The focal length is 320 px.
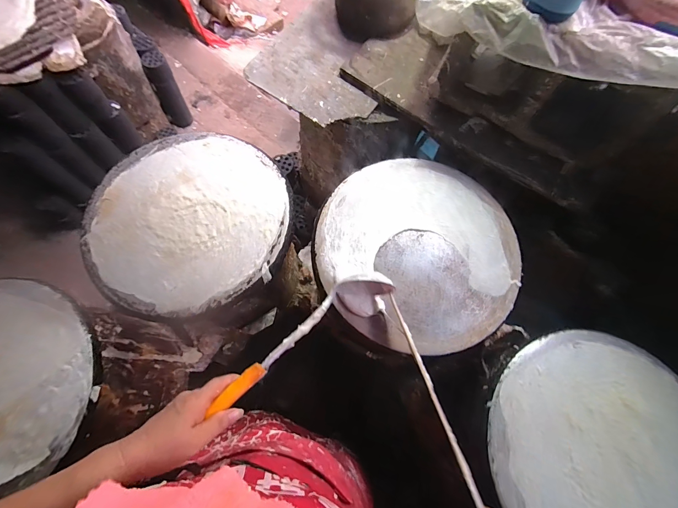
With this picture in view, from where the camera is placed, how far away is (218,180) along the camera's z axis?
625mm

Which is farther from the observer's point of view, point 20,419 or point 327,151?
point 327,151

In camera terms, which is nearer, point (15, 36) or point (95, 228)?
point (95, 228)

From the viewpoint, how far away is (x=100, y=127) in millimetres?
1331

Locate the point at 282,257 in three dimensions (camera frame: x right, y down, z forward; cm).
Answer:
(-10.5, 0.7, 59.7)

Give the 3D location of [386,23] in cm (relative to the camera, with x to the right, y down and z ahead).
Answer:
(11.0, -53.6, 74.8)

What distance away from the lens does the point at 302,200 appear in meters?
1.329

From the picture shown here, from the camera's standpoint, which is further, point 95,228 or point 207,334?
point 207,334

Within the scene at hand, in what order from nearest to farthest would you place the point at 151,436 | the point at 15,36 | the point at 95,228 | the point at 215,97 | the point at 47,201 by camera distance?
the point at 151,436
the point at 95,228
the point at 15,36
the point at 47,201
the point at 215,97

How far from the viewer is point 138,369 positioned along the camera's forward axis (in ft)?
2.163

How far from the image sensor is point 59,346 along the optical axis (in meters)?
0.528

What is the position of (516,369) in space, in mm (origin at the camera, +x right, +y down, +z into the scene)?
(298, 194, 539)

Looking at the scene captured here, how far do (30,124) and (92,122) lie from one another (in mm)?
199

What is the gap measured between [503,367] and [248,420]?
21.90 inches

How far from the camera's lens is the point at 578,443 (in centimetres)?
49.2

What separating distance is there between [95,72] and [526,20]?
156.5 cm

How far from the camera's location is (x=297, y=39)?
78.2 centimetres

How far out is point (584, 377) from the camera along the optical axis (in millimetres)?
531

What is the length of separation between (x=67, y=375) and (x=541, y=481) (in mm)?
752

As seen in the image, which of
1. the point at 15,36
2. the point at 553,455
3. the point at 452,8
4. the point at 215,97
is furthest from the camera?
the point at 215,97

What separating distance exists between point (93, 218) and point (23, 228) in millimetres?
1491

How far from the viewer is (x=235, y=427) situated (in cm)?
70.6

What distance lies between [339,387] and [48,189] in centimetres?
149.1
